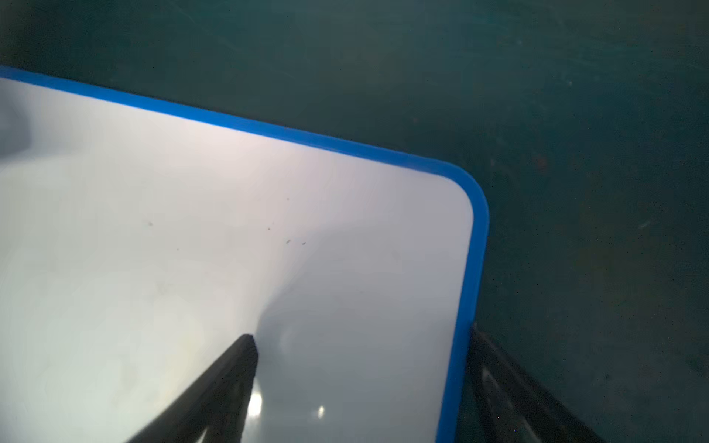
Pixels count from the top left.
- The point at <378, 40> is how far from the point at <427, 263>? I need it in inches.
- Approximately 4.0 in
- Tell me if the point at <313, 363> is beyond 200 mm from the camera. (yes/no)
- No
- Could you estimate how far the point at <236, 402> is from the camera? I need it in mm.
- Approximately 81 mm
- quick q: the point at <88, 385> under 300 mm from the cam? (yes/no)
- Yes
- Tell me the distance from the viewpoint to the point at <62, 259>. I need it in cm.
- Approximately 11.3 cm
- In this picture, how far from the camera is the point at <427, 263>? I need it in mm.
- Approximately 104 mm
